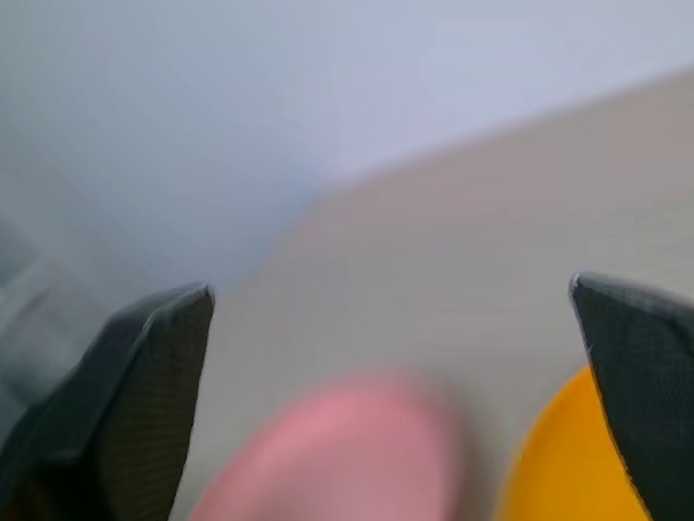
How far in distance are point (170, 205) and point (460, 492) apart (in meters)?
0.803

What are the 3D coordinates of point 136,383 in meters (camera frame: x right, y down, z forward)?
(-0.026, 0.015, 0.065)

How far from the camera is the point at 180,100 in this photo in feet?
2.689

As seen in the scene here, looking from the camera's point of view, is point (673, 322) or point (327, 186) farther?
point (327, 186)

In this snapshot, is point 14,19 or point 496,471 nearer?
point 496,471

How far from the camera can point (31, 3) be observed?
81.0 centimetres

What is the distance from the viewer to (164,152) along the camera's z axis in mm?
877

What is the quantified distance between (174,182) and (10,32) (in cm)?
34.3

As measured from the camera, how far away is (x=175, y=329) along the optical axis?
79 millimetres

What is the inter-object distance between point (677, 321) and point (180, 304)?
0.235ft

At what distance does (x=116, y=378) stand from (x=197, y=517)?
0.335 meters

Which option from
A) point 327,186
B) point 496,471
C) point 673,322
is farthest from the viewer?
point 327,186

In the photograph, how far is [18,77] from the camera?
0.877 m

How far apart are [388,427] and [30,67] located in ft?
2.866

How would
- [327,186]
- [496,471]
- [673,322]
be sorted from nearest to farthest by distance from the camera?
[673,322]
[496,471]
[327,186]

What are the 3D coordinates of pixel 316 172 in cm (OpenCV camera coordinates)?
(-4.6, -13.3, 81.3)

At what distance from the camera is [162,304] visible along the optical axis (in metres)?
0.078

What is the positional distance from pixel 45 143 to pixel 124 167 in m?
0.159

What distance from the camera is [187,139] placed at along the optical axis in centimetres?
85.3

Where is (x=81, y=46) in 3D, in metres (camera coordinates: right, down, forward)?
(-0.414, -0.334, 0.820)

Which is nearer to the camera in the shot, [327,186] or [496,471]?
[496,471]

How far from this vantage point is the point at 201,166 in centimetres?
87.3

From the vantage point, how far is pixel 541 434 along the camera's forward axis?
23.5 cm
